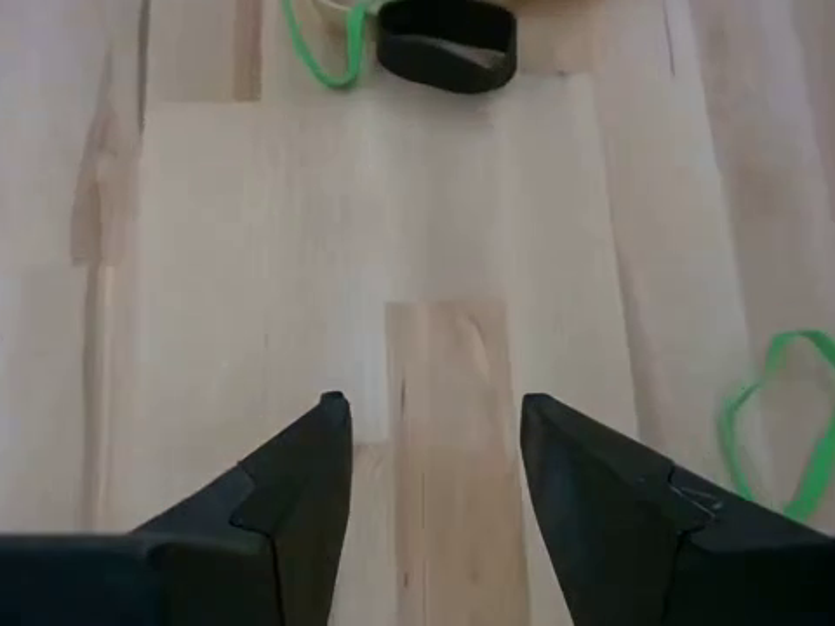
Up or down from the gripper's aim in the wrist cam: how far to the tan strip @ (458, 498)? [inches] Number only. Use signs: + is up.
Answer: -2.6
For alignment with the tan strip @ (458, 498), would you move the gripper left or right?
Answer: right
What's the remaining forward stroke to the tan strip @ (458, 498)? [inches] Number only.
Answer: 2.3
